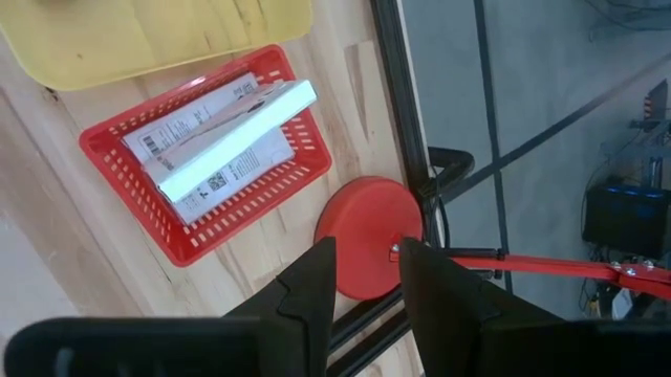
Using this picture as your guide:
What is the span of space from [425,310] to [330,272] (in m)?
0.025

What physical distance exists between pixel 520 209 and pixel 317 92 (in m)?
2.289

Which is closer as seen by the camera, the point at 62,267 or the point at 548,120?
the point at 62,267

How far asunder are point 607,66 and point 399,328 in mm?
3071

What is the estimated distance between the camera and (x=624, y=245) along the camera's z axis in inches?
105.70

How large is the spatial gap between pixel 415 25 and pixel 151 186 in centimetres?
148.5

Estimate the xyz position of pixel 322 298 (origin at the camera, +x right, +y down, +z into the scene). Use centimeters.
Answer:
(-0.3, 2.3, 7.3)

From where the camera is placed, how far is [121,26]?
253 millimetres

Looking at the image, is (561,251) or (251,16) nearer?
(251,16)

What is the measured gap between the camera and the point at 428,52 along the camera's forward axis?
1.539 meters

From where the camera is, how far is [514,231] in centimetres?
226.3

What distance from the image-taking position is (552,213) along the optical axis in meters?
2.508

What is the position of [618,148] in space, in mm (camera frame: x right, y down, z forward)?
(2466, -384, 2956)

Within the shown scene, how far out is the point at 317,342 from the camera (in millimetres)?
70

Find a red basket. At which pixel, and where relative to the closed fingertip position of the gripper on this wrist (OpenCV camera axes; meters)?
(182, 243), offset (-0.133, 0.022, 0.159)

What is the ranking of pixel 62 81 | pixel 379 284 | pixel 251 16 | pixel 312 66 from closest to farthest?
1. pixel 62 81
2. pixel 251 16
3. pixel 312 66
4. pixel 379 284

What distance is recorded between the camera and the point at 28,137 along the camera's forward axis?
0.237 m

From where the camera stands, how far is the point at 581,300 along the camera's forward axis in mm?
3123
